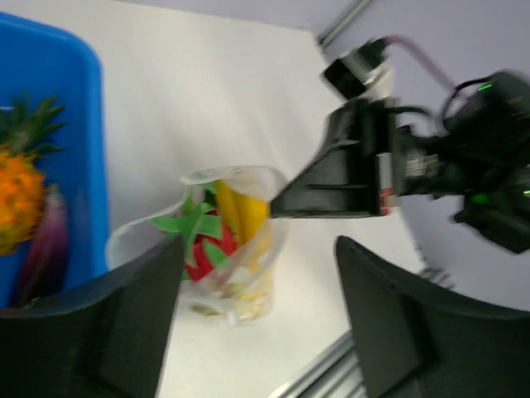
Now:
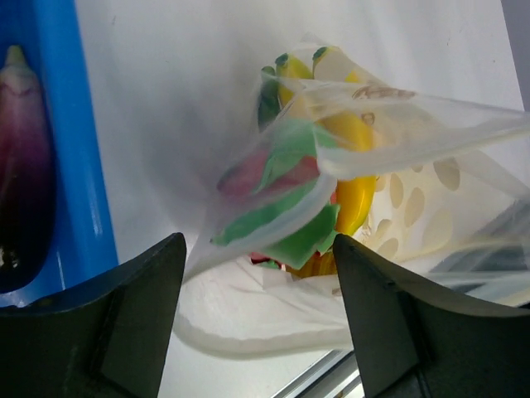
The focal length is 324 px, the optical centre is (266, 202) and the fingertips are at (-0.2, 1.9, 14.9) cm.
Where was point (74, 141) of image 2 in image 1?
[100, 228]
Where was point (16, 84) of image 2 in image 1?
[54, 203]
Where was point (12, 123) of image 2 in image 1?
[50, 224]
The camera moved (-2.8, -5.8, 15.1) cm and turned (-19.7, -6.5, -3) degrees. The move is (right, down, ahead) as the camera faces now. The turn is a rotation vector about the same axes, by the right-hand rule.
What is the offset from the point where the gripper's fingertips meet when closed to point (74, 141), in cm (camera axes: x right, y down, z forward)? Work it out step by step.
In image 1: (100, 228)
Lens distortion: small
With the camera's turn undone = (100, 228) rotated by (19.7, 6.5, 3) degrees = (141, 108)
Shift in x = 141 − 74 = 67 px
Pixels from centre = 141 − 266 = -125 px
Depth = (focal length × move right − pixels from centre × move ahead) ÷ shift = (324 × (-2.8) − (-125) × 15.1) ÷ 67 = (-907.2 − (-1887.5)) ÷ 67 = 980.3 ÷ 67 = 14.6 cm
Right of the camera = (x − centre x) × depth ÷ focal length = (74 − 266) × 14.6 ÷ 324 = -8.7 cm
Down from the camera = (y − centre y) × depth ÷ focal length = (141 − 202) × 14.6 ÷ 324 = -2.7 cm
From the fingertips = (right, down, depth) − fingertips = (-8.7, -2.7, 14.6) − (-0.2, 1.9, 14.9) = (-8.5, -4.6, -0.3) cm
Between the fingers? no
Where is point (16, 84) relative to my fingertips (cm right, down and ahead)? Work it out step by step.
In image 1: (54, 203)
Lens distortion: small
With the camera's turn undone = (54, 203) rotated by (19.7, 6.5, 3) degrees = (95, 80)
Shift in x = 95 − 16 = 79 px
Pixels from centre = 95 − 266 = -171 px
Depth = (focal length × move right − pixels from centre × move ahead) ÷ shift = (324 × (-2.8) − (-171) × 15.1) ÷ 79 = (-907.2 − (-2582.1)) ÷ 79 = 1674.9 ÷ 79 = 21.2 cm
Right of the camera ≈ -16.6 cm
Down from the camera ≈ -7.7 cm
From the fingertips = (right, down, depth) − fingertips = (-16.6, -7.7, 21.2) − (-0.2, 1.9, 14.9) = (-16.4, -9.6, 6.3) cm
Between the fingers? no
